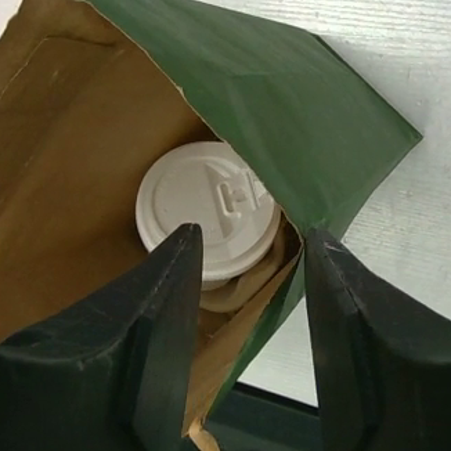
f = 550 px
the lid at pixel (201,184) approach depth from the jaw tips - 5 inches
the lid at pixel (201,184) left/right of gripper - left
